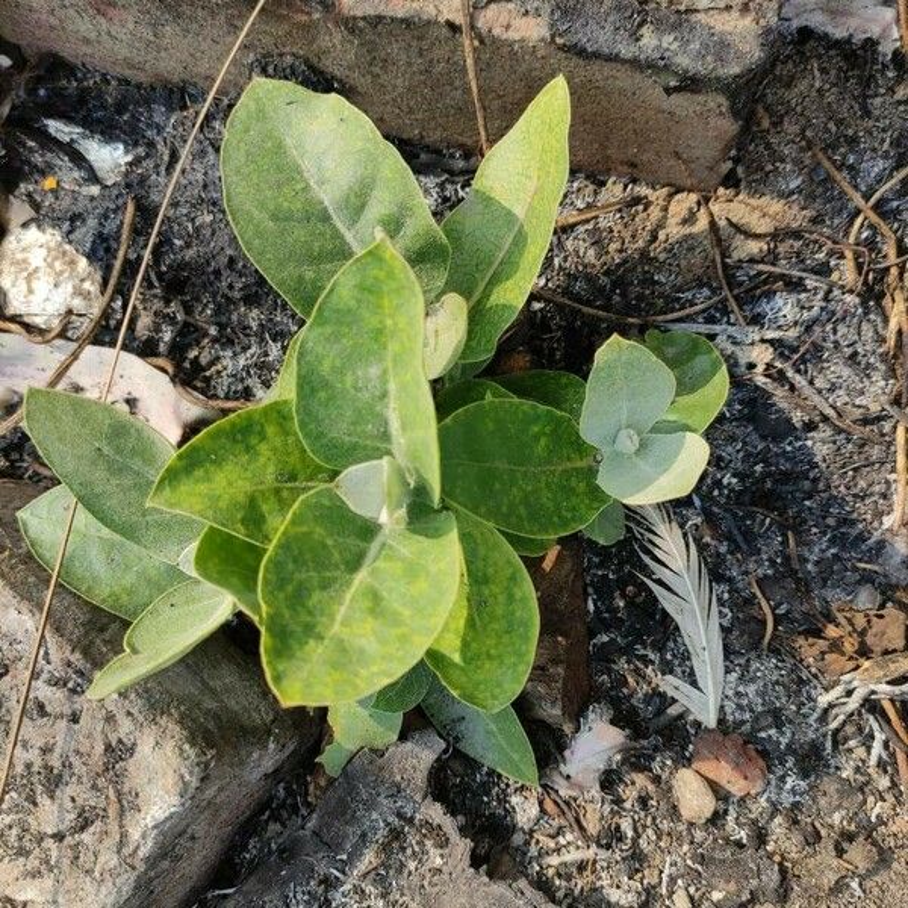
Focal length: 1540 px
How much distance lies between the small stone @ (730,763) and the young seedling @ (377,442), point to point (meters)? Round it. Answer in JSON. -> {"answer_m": 0.25}
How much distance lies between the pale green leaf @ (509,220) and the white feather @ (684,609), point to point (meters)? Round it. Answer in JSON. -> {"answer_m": 0.20}
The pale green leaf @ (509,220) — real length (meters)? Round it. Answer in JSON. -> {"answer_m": 0.11}
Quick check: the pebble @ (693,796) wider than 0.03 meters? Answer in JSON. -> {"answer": false}
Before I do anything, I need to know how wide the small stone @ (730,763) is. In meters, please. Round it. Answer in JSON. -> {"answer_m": 0.02}
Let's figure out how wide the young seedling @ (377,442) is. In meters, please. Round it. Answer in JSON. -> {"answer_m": 0.29}
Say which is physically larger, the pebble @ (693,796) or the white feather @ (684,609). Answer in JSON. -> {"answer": "white feather"}
